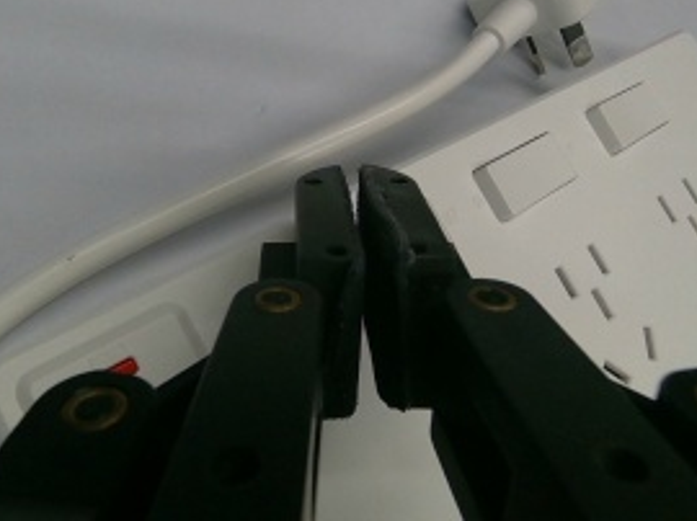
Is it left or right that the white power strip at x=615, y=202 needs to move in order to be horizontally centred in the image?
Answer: left
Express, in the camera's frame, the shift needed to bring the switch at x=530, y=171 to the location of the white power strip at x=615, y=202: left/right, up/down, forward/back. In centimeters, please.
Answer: 2.5 cm to the right, 0.7 cm down, 0.7 cm forward
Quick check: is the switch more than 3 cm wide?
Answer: no
